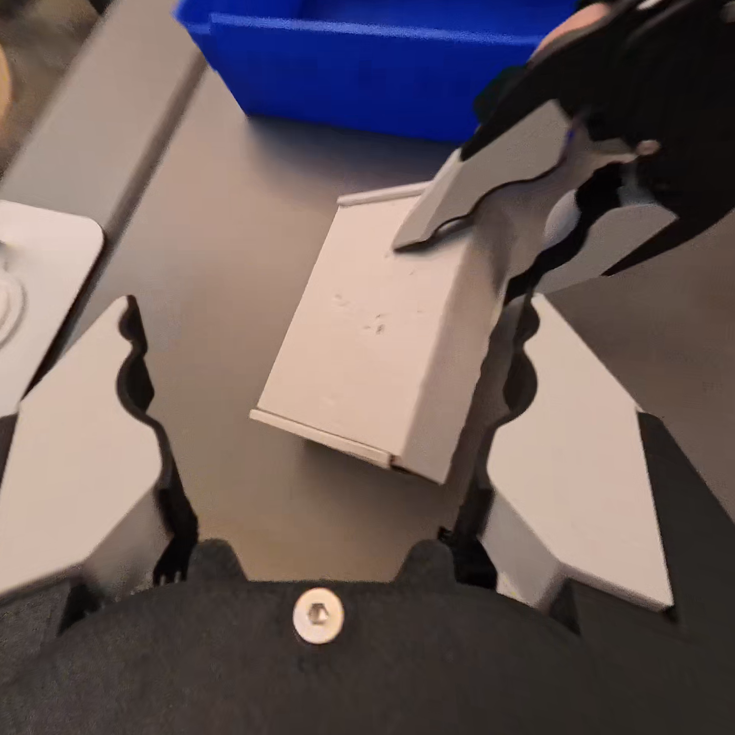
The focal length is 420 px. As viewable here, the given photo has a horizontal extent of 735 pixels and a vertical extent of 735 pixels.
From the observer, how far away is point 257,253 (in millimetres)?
334

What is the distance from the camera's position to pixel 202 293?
0.331 m

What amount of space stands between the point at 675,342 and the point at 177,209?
0.390 m

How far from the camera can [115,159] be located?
379 mm

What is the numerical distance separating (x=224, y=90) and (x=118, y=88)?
13.1cm

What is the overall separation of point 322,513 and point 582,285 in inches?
9.03

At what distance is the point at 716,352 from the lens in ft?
0.907

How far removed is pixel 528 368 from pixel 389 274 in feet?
0.476

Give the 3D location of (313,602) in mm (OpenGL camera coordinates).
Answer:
(-7, -29, -55)

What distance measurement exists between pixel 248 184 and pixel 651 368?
33.1 cm

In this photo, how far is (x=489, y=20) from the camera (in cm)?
35.9

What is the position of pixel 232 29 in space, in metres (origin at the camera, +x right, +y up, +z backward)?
(-0.098, 0.242, -0.269)

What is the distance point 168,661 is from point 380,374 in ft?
0.547

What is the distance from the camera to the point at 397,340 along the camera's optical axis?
0.212 metres

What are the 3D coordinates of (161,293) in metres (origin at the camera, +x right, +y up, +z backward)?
(-0.175, 0.064, -0.336)

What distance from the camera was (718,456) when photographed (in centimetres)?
26.4

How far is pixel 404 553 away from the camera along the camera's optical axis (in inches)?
10.65

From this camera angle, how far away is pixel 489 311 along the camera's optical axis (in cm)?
23.8
